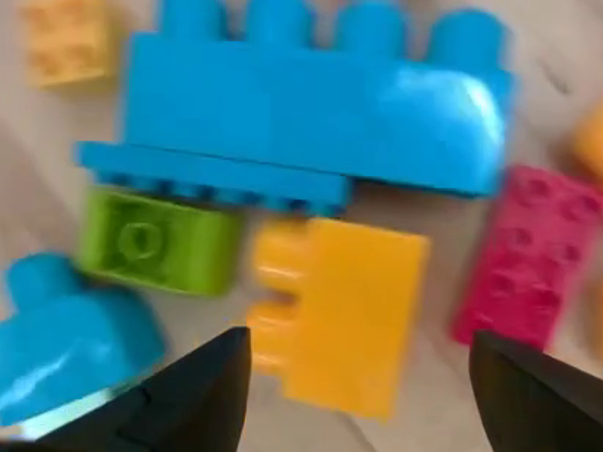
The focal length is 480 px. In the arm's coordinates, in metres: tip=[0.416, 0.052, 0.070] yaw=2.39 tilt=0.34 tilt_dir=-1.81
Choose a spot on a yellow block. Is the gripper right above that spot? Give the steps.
Yellow block: at (339, 308)
Spot straight below the gripper: (375, 313)
Error right in the picture ≈ -0.012 m
Error up in the picture ≈ 0.001 m
Picture right, in the arm's axes = (cos(yaw), sin(yaw)) = (cos(2.39), sin(2.39)) = (-0.731, 0.683)
Picture up, in the arm's axes = (-sin(yaw), cos(yaw)) = (-0.683, -0.731)
Move = error right · picture right + error up · picture up = -0.012 · (-0.731, 0.683) + 0.001 · (-0.683, -0.731) = (0.008, -0.009) m
New position = tip + move = (0.416, 0.052) + (0.008, -0.009) = (0.424, 0.043) m
Distance to move = √(0.008² + (-0.009)²) = 0.012 m
Lined up (within 0.02 m)? 0.012 < 0.02, so yes
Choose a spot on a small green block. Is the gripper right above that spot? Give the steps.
Small green block: at (156, 242)
Spot straight below the gripper: (375, 313)
Error right in the picture ≈ -0.082 m
Error up in the picture ≈ 0.022 m
Picture right, in the arm's axes = (cos(yaw), sin(yaw)) = (cos(2.39), sin(2.39)) = (-0.731, 0.683)
Picture up, in the arm's axes = (-sin(yaw), cos(yaw)) = (-0.683, -0.731)
Move = error right · picture right + error up · picture up = -0.082 · (-0.731, 0.683) + 0.022 · (-0.683, -0.731) = (0.045, -0.072) m
New position = tip + move = (0.416, 0.052) + (0.045, -0.072) = (0.461, -0.020) m
Distance to move = √(0.045² + (-0.072)²) = 0.085 m
Lined up (within 0.02 m)? 0.085 ≥ 0.02, so no
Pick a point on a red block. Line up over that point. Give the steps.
Red block: at (530, 248)
Spot straight below the gripper: (375, 313)
Error right in the picture ≈ 0.050 m
Error up in the picture ≈ 0.021 m
Picture right, in the arm's axes = (cos(yaw), sin(yaw)) = (cos(2.39), sin(2.39)) = (-0.731, 0.683)
Picture up, in the arm's axes = (-sin(yaw), cos(yaw)) = (-0.683, -0.731)
Move = error right · picture right + error up · picture up = 0.050 · (-0.731, 0.683) + 0.021 · (-0.683, -0.731) = (-0.051, 0.019) m
New position = tip + move = (0.416, 0.052) + (-0.051, 0.019) = (0.365, 0.071) m
Distance to move = √((-0.051)² + 0.019²) = 0.054 m
Already lined up (within 0.02 m)? 0.054 ≥ 0.02, so no
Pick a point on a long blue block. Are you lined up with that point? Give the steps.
Long blue block: at (304, 103)
Spot straight below the gripper: (375, 313)
Error right in the picture ≈ -0.023 m
Error up in the picture ≈ 0.067 m
Picture right, in the arm's axes = (cos(yaw), sin(yaw)) = (cos(2.39), sin(2.39)) = (-0.731, 0.683)
Picture up, in the arm's axes = (-sin(yaw), cos(yaw)) = (-0.683, -0.731)
Move = error right · picture right + error up · picture up = -0.023 · (-0.731, 0.683) + 0.067 · (-0.683, -0.731) = (-0.029, -0.065) m
New position = tip + move = (0.416, 0.052) + (-0.029, -0.065) = (0.387, -0.013) m
Distance to move = √((-0.029)² + (-0.065)²) = 0.071 m
Lined up (within 0.02 m)? 0.071 ≥ 0.02, so no
